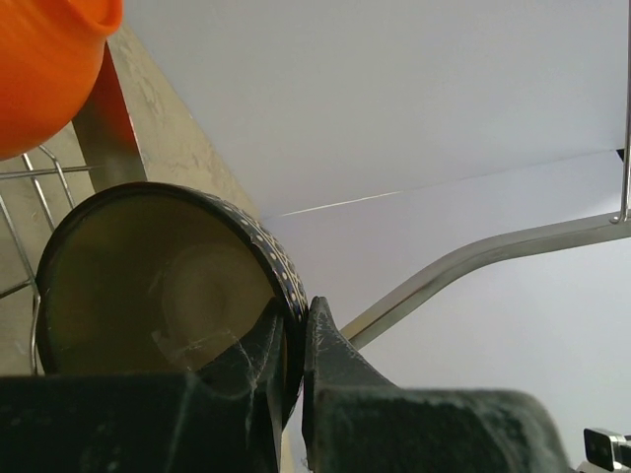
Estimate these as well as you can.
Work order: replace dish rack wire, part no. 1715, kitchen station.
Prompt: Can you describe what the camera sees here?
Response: Dark gripper fingers at the bottom of the view are at the rim of a round, dark brownish dish with a dotted edge. A bright orange object and part of a metal wire rack are on the left. Behind them are a plain pale surface and a curved metal bar on the right.

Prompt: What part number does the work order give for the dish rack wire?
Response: Part no. 1715

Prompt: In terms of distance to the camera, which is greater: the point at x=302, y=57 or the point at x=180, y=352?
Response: The point at x=302, y=57.

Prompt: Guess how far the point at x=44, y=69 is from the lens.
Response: 11.1 centimeters.

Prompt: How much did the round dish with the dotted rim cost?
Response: The photo doesn't show what it cost, so I can't tell.

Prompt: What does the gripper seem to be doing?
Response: It seems to be gripping a round dish by its rim, either placing it in a wire rack or taking it out.

